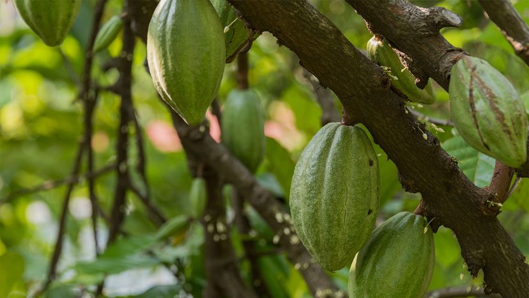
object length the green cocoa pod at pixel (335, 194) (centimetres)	16.5
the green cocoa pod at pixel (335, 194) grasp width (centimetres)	10.1
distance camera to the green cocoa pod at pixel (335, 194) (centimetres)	112.5
